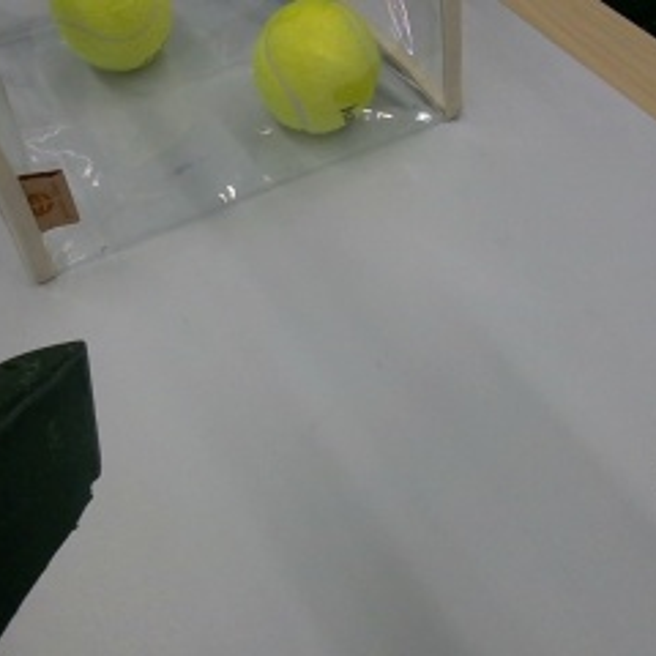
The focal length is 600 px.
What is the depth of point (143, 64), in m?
0.356
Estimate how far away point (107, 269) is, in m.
0.287
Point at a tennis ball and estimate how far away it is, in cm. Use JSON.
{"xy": [315, 50], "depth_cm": 28.8}
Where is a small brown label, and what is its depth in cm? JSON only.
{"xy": [45, 184], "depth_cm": 24.5}
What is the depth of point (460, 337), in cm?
27.2
